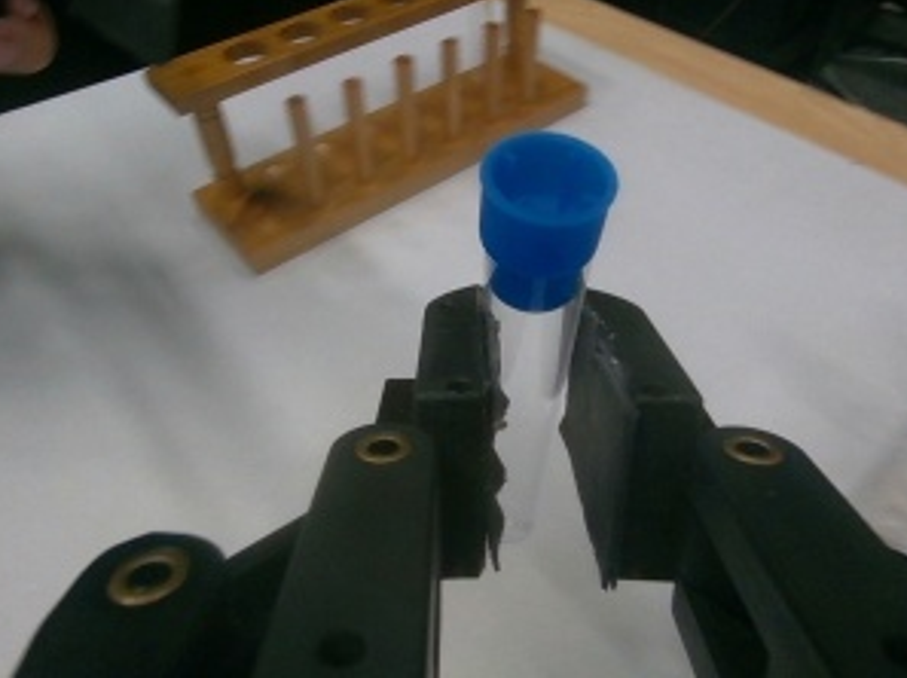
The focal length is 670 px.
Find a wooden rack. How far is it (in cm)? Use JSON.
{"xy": [282, 203], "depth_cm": 34.5}
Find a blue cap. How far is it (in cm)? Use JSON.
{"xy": [548, 172], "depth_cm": 6.7}
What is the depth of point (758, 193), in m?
0.366
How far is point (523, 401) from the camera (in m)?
0.088
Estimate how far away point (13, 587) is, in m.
0.226
